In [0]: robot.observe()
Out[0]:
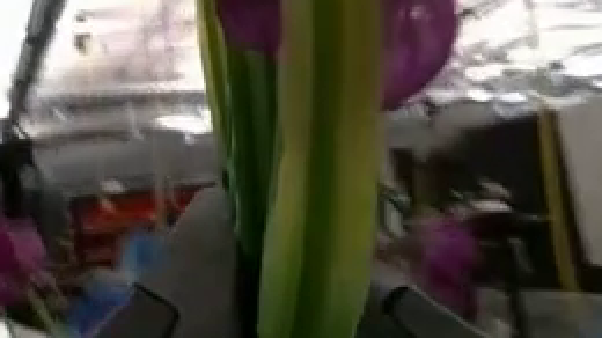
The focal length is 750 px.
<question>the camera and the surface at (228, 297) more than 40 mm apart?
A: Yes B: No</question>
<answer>A</answer>
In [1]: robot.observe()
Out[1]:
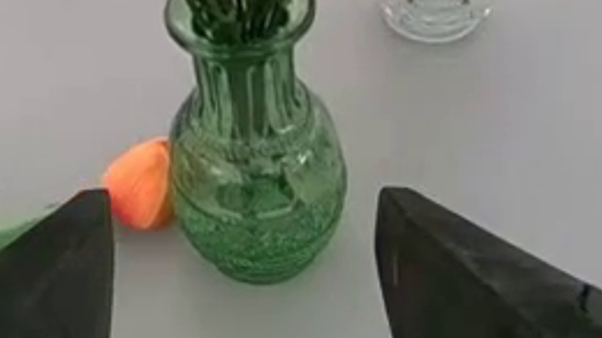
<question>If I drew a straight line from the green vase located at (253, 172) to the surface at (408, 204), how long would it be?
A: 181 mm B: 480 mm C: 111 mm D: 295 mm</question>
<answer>A</answer>
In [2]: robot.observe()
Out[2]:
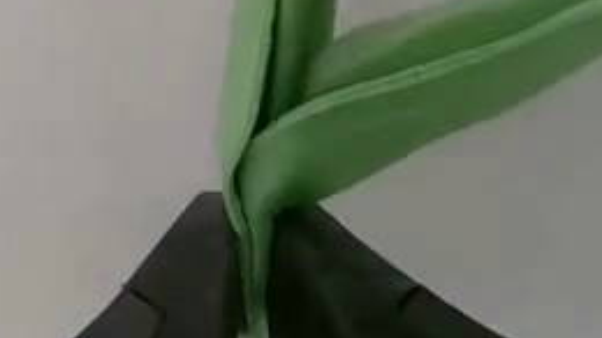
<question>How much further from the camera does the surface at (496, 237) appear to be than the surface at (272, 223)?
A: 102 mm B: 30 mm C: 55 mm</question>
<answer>C</answer>
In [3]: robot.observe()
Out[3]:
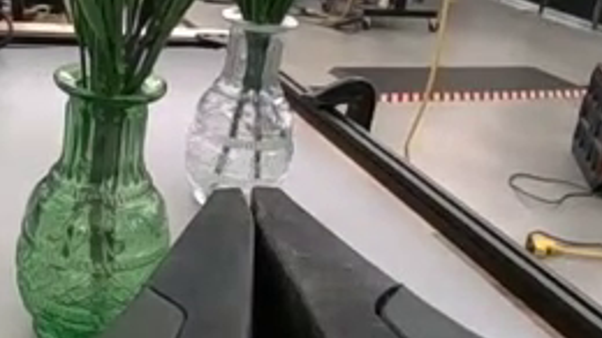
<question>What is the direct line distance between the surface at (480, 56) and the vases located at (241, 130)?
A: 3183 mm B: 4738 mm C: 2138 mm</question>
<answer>B</answer>
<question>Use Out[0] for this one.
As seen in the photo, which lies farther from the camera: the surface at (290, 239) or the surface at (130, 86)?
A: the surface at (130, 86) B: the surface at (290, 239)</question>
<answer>A</answer>
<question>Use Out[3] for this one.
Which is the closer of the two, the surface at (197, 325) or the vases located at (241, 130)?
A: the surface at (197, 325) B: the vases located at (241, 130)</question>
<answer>A</answer>
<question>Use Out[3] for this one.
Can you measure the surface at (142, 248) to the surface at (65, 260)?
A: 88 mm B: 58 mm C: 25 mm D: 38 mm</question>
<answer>D</answer>
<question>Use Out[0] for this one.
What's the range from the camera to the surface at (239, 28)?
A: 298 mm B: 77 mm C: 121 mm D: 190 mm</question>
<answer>B</answer>
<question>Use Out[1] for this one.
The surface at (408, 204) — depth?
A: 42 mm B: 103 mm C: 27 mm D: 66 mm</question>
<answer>B</answer>
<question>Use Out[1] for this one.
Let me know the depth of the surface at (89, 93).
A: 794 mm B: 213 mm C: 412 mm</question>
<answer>C</answer>
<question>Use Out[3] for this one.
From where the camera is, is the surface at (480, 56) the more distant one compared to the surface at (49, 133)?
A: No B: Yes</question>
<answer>B</answer>
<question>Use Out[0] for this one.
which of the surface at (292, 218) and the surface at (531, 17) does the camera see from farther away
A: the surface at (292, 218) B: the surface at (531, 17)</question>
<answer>B</answer>
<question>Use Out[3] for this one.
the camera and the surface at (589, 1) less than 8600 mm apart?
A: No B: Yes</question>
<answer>B</answer>
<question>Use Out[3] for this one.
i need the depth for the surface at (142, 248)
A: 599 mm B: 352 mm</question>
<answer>B</answer>
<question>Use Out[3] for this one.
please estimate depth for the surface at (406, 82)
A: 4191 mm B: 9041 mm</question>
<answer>A</answer>
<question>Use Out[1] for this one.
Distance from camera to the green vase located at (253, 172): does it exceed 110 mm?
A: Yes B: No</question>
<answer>A</answer>
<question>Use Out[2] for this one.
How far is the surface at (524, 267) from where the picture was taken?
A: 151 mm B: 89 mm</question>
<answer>A</answer>
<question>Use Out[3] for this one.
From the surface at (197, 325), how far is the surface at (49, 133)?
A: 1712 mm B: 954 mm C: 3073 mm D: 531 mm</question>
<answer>D</answer>
